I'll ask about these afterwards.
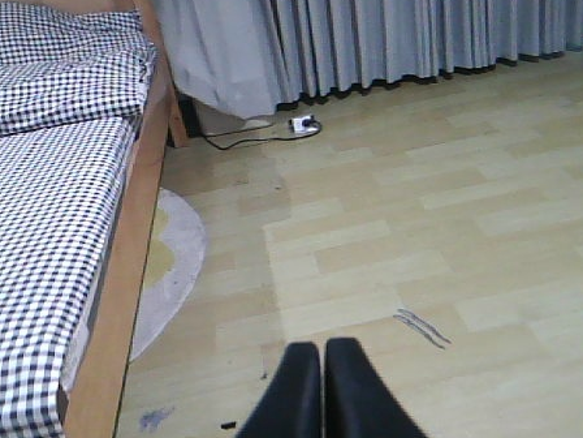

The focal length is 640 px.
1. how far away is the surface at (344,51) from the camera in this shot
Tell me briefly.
Roughly 3.11 m from the viewpoint.
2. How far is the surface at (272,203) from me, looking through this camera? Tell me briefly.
Estimated at 2.04 m.
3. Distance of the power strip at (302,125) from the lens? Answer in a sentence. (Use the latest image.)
The power strip at (302,125) sits about 2.49 m away.
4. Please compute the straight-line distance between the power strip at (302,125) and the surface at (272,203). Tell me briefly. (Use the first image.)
Somewhere around 0.56 m.
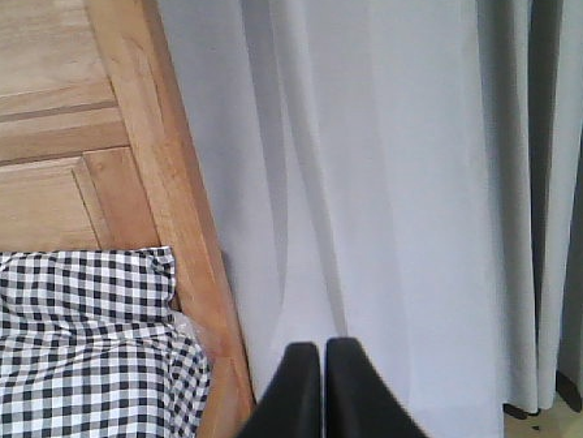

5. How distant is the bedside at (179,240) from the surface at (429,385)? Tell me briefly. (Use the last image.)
About 0.48 m, straight-line.
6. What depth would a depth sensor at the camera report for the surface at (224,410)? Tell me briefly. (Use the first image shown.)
Close to 1.30 m.
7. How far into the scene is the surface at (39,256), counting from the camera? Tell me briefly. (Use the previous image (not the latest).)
Depth: 1.16 m.
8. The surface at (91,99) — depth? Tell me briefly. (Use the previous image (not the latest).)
About 1.64 m from the camera.
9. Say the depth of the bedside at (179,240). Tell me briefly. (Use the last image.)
Somewhere near 0.89 m.
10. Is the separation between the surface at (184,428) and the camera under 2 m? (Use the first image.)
Yes.
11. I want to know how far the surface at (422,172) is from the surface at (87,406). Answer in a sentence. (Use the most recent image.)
The distance is about 0.54 m.
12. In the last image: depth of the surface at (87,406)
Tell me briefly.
Depth: 0.73 m.
